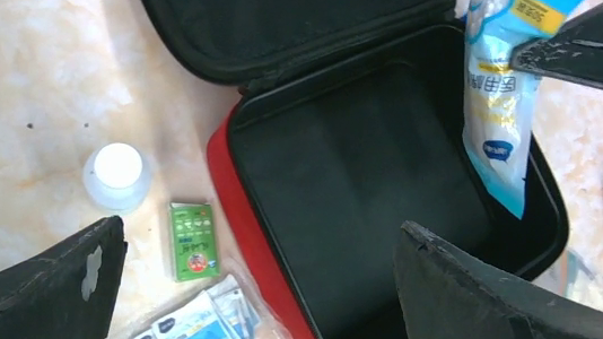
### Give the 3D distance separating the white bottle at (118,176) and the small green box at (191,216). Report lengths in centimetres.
About 10 centimetres

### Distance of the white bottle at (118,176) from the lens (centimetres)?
About 30 centimetres

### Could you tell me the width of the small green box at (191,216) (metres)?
About 0.03 metres

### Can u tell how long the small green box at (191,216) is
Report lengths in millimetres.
About 59 millimetres

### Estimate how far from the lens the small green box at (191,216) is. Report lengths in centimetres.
About 39 centimetres

